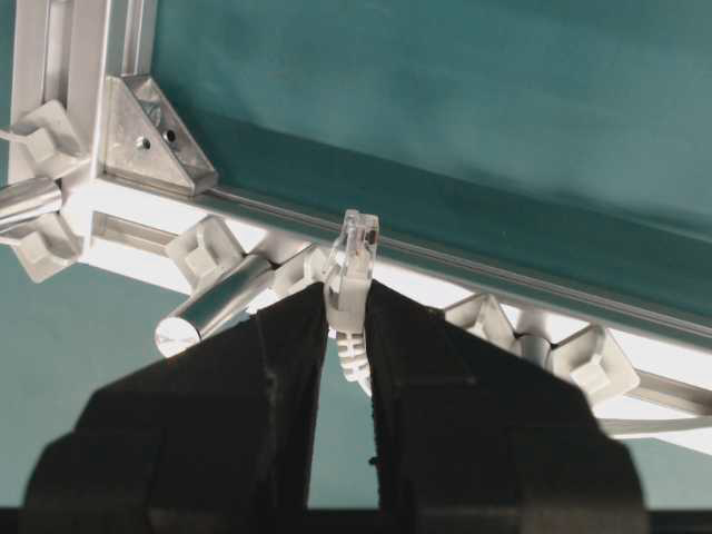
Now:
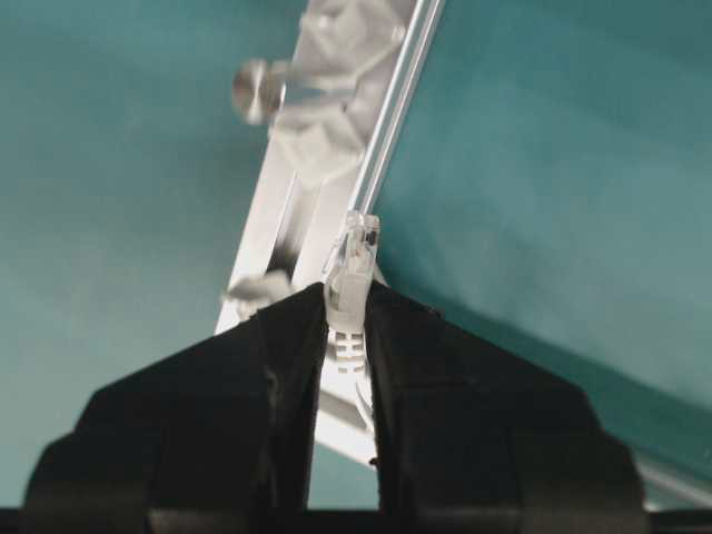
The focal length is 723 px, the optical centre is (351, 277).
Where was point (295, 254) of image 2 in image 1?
[64, 78]
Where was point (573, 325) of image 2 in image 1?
[357, 124]
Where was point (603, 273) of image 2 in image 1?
[374, 64]
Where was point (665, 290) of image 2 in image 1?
[433, 71]
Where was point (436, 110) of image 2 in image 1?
out of view
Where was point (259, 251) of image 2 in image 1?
[31, 83]
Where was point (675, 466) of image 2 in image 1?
[474, 250]
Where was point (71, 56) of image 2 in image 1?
out of view
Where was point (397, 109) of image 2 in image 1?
out of view
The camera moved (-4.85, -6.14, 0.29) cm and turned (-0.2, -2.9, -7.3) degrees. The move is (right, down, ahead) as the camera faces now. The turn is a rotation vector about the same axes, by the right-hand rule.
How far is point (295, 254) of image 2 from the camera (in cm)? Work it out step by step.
Match in image 1: (64, 78)
Lens distortion: small
Corrected for the turn = (64, 78) rotated by (0.2, 2.9, 7.3) degrees = (132, 47)
Disparity in y = 47 - 254 = -207 px
Pixels from centre = 47 - 277 = -230 px
Depth = (focal length * move down - pixels from centre * move ahead) / disparity = (723 * (-6.14) - (-230) * 0.29) / (-207) = (-4439.22 - (-66.7)) / (-207) = -4372.52 / (-207) = 21.1 cm
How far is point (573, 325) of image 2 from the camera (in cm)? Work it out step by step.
Match in image 1: (357, 124)
Lens distortion: small
Corrected for the turn = (357, 124) rotated by (0.2, 2.9, 7.3) degrees = (413, 125)
Disparity in y = 125 - 325 = -200 px
Pixels from centre = 125 - 277 = -152 px
Depth = (focal length * move down - pixels from centre * move ahead) / disparity = (723 * (-6.14) - (-152) * 0.29) / (-200) = (-4439.22 - (-44.08)) / (-200) = -4395.14 / (-200) = 22.0 cm
